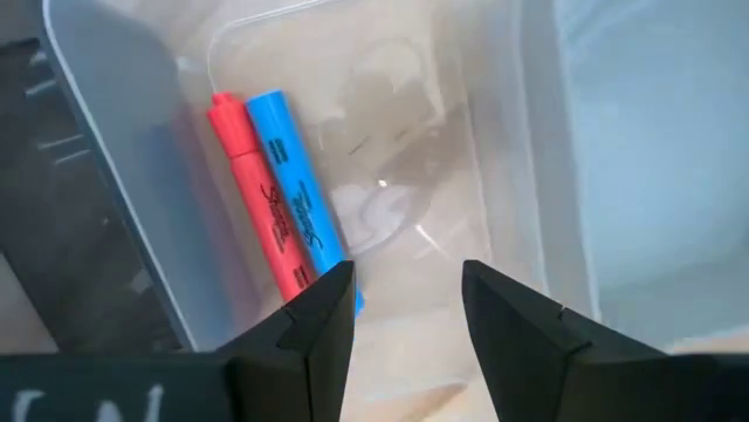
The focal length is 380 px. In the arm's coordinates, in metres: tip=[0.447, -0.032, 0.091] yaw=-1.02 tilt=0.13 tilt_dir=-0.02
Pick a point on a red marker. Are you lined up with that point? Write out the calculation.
Red marker: pixel (253, 201)
Where the gripper would land: (384, 208)
Offset right in the picture ~ -0.063 m
Offset up in the picture ~ 0.010 m
Picture right, in the arm's axes = (cos(yaw), sin(yaw)) = (cos(-1.02), sin(-1.02)) = (0.523, -0.852)
Picture up, in the arm's axes = (-sin(yaw), cos(yaw)) = (0.852, 0.523)
Move = offset right * picture right + offset up * picture up = -0.063 * (0.523, -0.852) + 0.010 * (0.852, 0.523) = (-0.024, 0.059) m
Target = tip + move = (0.447, -0.032) + (-0.024, 0.059) = (0.423, 0.027) m
Length of the move = sqrt((-0.024)**2 + 0.059**2) = 0.064 m
Lined up (within 0.02 m)? 0.064 >= 0.02, so no
